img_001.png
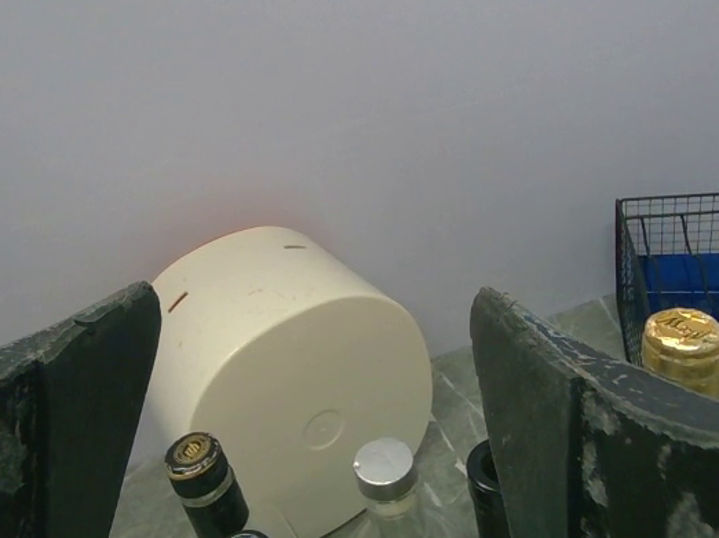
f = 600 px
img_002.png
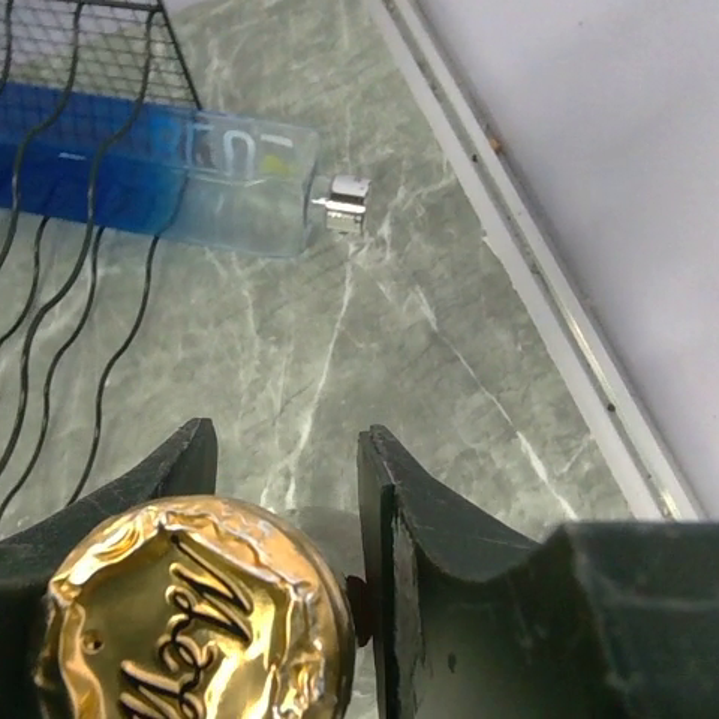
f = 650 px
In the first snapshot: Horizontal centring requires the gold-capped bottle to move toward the left.
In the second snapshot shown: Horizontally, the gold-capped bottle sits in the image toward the left.
